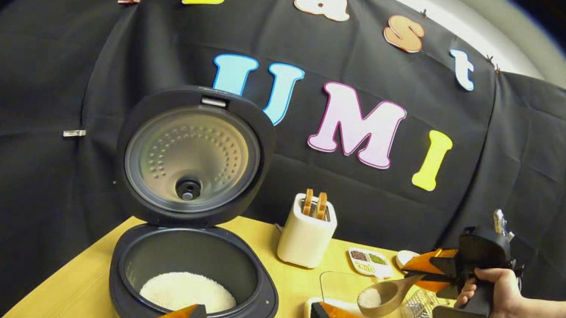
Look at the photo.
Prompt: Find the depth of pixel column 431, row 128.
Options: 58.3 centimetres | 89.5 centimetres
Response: 89.5 centimetres

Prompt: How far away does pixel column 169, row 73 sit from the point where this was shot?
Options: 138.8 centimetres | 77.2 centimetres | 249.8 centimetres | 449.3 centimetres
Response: 77.2 centimetres

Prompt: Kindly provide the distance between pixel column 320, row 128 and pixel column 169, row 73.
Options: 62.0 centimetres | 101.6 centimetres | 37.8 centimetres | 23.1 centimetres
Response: 62.0 centimetres

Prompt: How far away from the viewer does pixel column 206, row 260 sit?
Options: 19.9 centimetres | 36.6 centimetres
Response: 36.6 centimetres

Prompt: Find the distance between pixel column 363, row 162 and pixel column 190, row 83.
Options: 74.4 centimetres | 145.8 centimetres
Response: 74.4 centimetres

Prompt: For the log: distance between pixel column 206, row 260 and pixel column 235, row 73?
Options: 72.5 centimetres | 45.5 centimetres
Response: 72.5 centimetres

